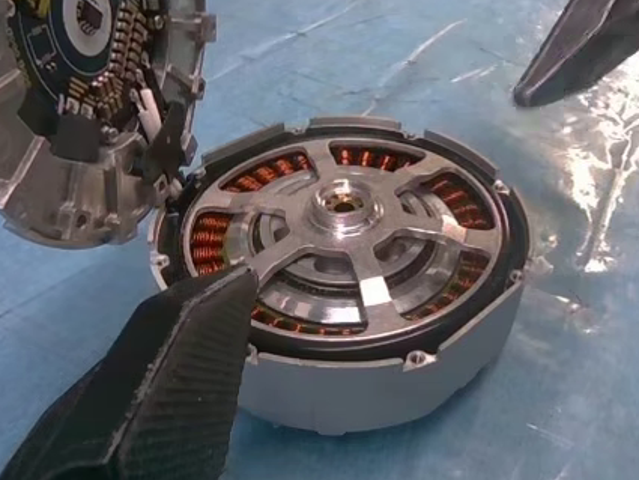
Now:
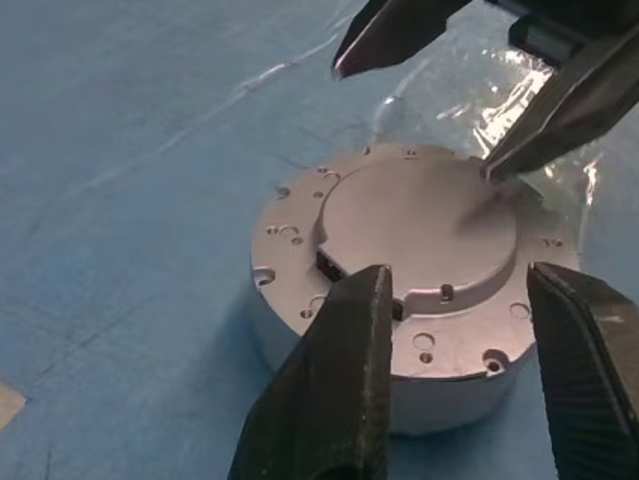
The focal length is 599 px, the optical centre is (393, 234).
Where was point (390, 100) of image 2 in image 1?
[402, 64]
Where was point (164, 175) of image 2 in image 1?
hidden
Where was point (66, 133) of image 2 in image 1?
hidden
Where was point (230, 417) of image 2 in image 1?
hidden
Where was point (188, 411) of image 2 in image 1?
hidden
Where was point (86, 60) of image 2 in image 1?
hidden
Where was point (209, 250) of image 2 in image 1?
hidden
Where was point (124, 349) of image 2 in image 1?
[34, 325]
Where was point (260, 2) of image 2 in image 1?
out of view
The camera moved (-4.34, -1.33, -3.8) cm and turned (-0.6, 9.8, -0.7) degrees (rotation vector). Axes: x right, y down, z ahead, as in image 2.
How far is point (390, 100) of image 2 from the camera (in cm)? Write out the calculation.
In image 1: (402, 64)
Lens distortion: small
Corrected for the turn = (402, 64) rotated by (0.6, -9.8, 0.7) degrees = (301, 55)
Parallax in x = 301 − 390 = -89 px
Pixels from centre = 301 − 393 = -92 px
Depth = (focal length × move right − pixels from centre × move ahead) ÷ parallax = (599 × (-4.34) − (-92) × (-3.8)) ÷ (-89) = (-2599.66 − 349.6) ÷ (-89) = -2949.26 ÷ (-89) = 33.1 cm
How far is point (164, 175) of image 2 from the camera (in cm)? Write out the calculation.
In image 1: hidden, so can't triangulate
Depth by eye ≈ 24.4 cm
